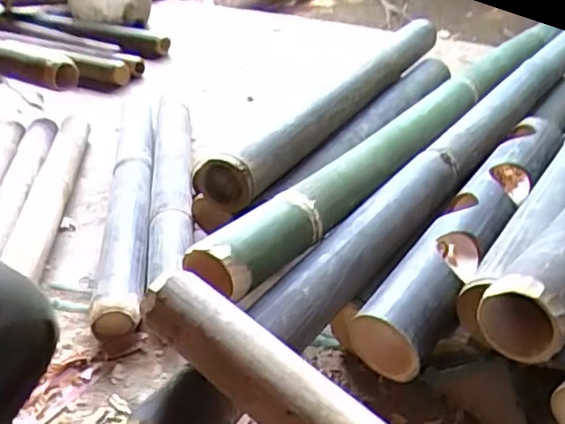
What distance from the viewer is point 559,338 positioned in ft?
1.397

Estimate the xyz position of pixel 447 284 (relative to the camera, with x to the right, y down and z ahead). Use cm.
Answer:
(16.6, 7.3, 60.2)

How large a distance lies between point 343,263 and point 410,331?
0.106 metres

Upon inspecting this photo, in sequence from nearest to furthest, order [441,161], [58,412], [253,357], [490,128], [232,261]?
[253,357]
[232,261]
[58,412]
[441,161]
[490,128]

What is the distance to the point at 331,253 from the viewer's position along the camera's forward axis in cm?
61.9

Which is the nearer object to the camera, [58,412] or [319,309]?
[319,309]

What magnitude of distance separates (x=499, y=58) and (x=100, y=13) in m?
1.014

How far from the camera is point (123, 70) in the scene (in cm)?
130.0

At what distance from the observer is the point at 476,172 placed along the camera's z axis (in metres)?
0.796

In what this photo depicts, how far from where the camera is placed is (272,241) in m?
0.583

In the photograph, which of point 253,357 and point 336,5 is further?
point 336,5

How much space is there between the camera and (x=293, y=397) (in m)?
0.417

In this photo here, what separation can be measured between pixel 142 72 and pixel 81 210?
1.787 feet

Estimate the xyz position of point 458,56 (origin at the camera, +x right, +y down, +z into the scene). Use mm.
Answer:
(431, -379, 1468)

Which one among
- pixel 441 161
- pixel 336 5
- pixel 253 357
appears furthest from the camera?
pixel 336 5

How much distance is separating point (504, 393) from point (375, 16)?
2087 millimetres

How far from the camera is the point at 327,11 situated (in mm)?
2349

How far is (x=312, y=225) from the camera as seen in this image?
62.6cm

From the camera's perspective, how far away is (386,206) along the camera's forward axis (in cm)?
70.3

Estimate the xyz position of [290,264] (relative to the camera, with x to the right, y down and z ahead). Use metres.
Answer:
(0.008, 0.052, 0.601)

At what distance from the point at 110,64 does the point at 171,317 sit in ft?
3.243

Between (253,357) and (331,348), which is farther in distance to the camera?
(331,348)
